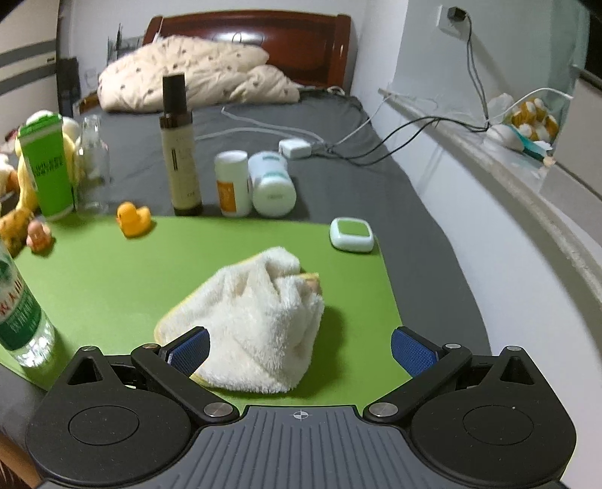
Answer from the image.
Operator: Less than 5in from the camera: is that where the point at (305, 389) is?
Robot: No.
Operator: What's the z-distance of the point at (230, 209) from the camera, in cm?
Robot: That's 38.0cm.
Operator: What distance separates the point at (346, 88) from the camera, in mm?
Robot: 1708mm or so.
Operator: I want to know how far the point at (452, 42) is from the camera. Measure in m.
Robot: Somewhere near 0.621m.
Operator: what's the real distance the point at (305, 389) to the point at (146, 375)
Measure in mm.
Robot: Approximately 165mm.
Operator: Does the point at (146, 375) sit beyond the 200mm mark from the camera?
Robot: No.
